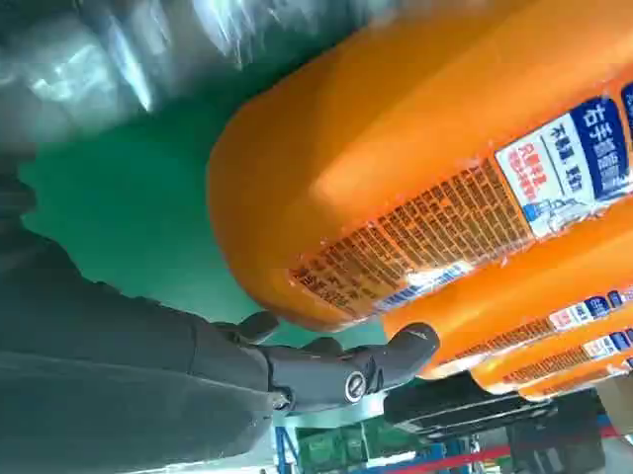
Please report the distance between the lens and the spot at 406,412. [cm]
Approximately 60cm.

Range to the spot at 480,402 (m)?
Approximately 0.58m.

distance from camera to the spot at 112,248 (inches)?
Approximately 7in.

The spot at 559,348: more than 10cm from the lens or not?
Yes.

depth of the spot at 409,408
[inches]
Approximately 23in.

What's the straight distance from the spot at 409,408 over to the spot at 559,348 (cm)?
Approximately 36cm.

